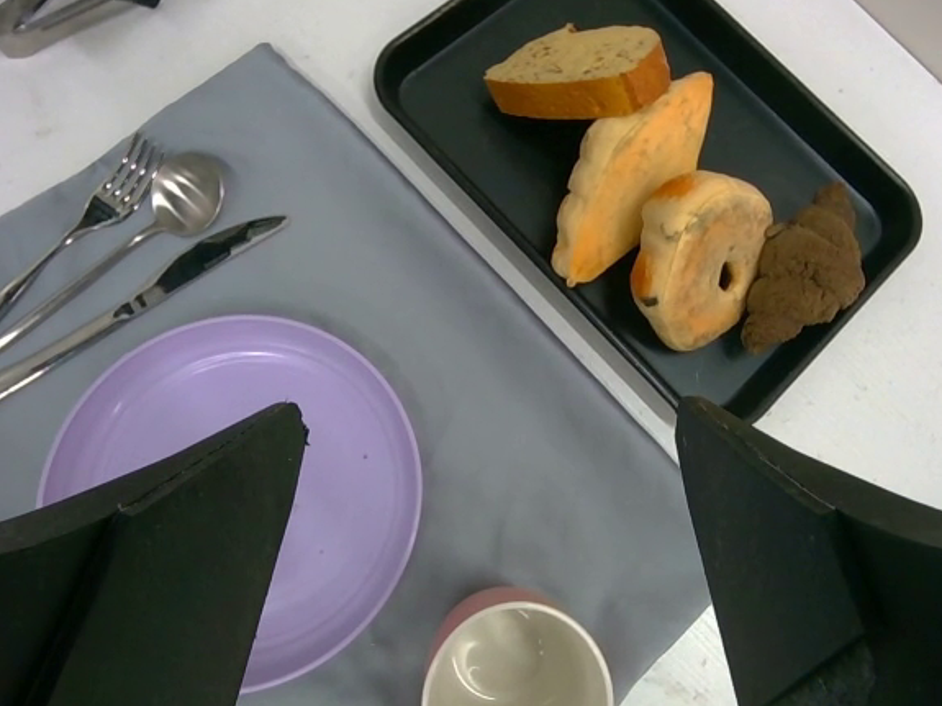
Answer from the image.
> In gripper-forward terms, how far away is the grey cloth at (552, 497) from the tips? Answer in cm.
9.1 centimeters.
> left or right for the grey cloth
Right!
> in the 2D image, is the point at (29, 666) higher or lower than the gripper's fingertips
In the 2D image, the point at (29, 666) appears lower than the gripper's fingertips.
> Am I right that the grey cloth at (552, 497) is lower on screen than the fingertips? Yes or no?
Yes.
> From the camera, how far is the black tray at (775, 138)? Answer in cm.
Maybe 47.0 centimeters.
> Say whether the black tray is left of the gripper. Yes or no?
No
